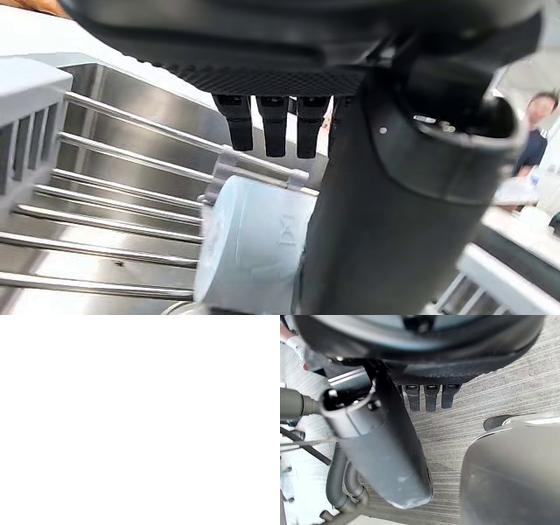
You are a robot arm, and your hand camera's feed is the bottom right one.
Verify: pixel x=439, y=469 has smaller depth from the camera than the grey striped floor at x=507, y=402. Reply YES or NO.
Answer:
NO.
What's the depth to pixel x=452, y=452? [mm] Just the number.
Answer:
631
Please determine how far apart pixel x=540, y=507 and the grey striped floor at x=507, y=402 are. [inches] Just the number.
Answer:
20.5
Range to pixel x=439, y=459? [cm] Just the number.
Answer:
66.4
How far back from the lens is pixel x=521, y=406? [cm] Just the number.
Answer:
50.1
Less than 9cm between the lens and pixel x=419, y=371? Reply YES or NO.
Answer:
YES.
